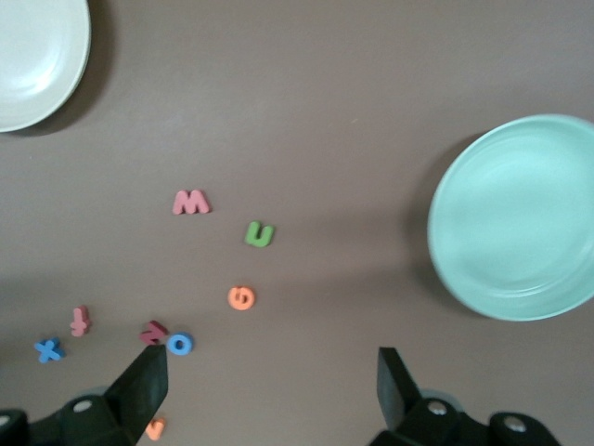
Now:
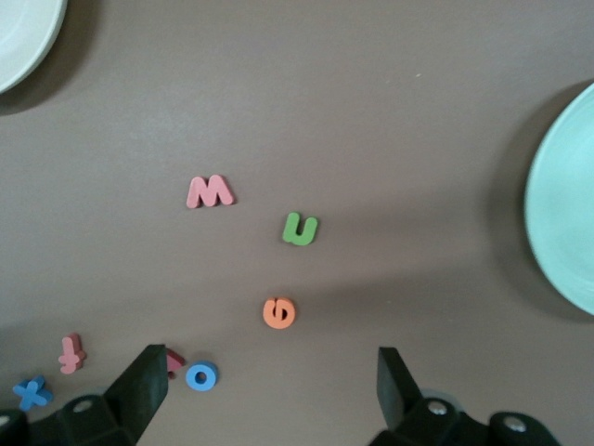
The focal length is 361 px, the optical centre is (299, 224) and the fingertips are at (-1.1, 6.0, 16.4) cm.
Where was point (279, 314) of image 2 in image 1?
[241, 299]
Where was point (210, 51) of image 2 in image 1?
[195, 94]
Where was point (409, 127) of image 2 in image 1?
[347, 160]
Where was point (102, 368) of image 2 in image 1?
[104, 335]
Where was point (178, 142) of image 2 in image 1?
[168, 163]
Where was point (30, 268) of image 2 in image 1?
[50, 252]
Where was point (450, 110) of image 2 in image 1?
[379, 148]
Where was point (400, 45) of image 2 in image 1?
[341, 96]
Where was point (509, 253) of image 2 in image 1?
[422, 260]
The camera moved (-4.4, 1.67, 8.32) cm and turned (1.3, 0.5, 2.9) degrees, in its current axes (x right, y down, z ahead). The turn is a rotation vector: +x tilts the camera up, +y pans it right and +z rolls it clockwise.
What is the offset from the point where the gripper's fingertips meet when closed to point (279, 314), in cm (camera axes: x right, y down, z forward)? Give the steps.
In image 1: (241, 299)
Lens distortion: small
With the camera's turn undone = (241, 299) rotated by (-1.3, -0.5, -2.9) degrees = (242, 311)
Shift in x = 242 - 279 = -37 px
Pixels from centre = 242 - 299 = -57 px
Depth = (focal length * move right - pixels from centre * move ahead) / shift = (361 * (-4.4) - (-57) * 8.32) / (-37) = (-1588.4 - (-474.24)) / (-37) = -1114.16 / (-37) = 30.1 cm
Right of the camera = (x - centre x) * depth / focal length = (279 - 299) * 30.1 / 361 = -1.7 cm
Down from the camera = (y - centre y) * depth / focal length = (314 - 224) * 30.1 / 361 = 7.5 cm
From the fingertips = (right, down, depth) - fingertips = (-1.7, 7.5, 30.1) - (-1.1, 6.0, 16.4) = (-0.6, 1.5, 13.7) cm
If I closed now, would that point be between the fingertips? no
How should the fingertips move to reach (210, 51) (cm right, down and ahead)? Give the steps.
In image 1: (195, 94)
Lens distortion: small
With the camera's turn undone = (195, 94) rotated by (-1.3, -0.5, -2.9) degrees = (186, 108)
Shift in y = 108 - 51 = 57 px
Pixels from centre = 108 - 224 = -116 px
Depth = (focal length * move down - pixels from centre * move ahead) / shift = (361 * 1.67 - (-116) * 8.32) / 57 = (602.87 - (-965.12)) / 57 = 1567.99 / 57 = 27.5 cm
Right of the camera: about -6.9 cm
Down from the camera: about -13.3 cm
From the fingertips = (right, down, depth) - fingertips = (-6.9, -13.3, 27.5) - (-1.1, 6.0, 16.4) = (-5.8, -19.3, 11.1) cm
If I closed now, would that point be between the fingertips? no
